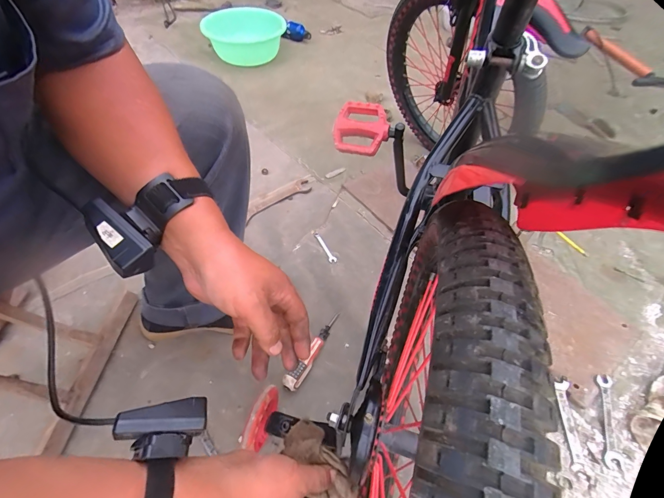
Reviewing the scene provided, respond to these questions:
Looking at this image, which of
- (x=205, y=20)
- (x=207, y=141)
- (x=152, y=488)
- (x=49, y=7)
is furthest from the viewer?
(x=205, y=20)

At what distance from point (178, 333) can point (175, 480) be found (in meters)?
0.443

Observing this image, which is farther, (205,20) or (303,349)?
(205,20)

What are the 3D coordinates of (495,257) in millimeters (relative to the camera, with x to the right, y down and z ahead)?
(91, 5, 179)

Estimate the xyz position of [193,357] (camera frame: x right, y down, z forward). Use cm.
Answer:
(-27.7, 21.7, 64.6)

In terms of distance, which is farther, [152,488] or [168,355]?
[168,355]

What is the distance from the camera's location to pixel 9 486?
190 millimetres

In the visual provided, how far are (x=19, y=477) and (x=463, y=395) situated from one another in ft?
0.868

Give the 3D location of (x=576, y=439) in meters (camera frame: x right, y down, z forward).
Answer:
(0.436, 0.340, 0.576)

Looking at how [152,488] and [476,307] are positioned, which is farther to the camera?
[152,488]

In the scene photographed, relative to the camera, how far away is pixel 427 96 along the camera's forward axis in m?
0.950

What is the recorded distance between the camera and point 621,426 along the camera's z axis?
59.0 centimetres

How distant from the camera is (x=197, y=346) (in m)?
0.657

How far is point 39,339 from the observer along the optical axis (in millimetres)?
638

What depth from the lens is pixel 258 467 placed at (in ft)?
0.999

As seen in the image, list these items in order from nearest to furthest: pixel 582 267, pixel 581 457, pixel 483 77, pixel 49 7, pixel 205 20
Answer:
pixel 49 7
pixel 483 77
pixel 581 457
pixel 582 267
pixel 205 20

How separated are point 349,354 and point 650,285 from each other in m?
0.717

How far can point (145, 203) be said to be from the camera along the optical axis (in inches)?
11.16

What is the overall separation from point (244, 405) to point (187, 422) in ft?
1.141

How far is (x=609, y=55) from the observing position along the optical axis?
132.9cm

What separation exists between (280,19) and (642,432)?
1.756 meters

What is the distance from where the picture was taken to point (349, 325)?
67.4 cm

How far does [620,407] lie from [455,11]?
85.9cm
